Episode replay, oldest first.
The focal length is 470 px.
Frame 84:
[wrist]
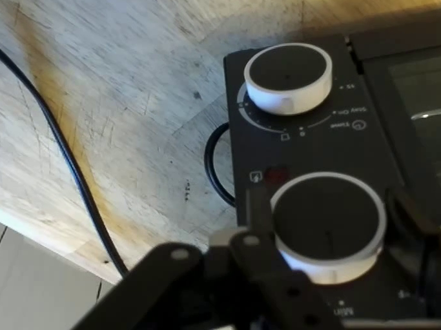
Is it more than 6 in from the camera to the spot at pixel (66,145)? yes
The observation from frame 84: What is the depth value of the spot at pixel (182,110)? 12.9 in
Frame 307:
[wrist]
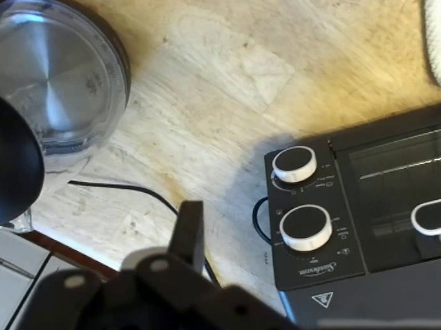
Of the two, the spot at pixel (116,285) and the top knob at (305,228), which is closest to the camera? the spot at pixel (116,285)
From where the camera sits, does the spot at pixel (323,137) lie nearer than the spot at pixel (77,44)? no
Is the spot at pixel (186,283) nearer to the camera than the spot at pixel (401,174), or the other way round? the spot at pixel (186,283)
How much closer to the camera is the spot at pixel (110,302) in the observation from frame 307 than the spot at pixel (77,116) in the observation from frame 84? 8.6 in
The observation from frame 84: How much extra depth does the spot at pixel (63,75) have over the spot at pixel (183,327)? 7.5 in
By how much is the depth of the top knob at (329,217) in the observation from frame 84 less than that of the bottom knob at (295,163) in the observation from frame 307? 12.3 in
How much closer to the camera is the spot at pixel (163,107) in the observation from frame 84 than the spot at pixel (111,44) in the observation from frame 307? 4.0 in
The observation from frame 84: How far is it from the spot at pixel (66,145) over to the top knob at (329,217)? 9.3 in
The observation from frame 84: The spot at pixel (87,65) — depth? 12.0 in
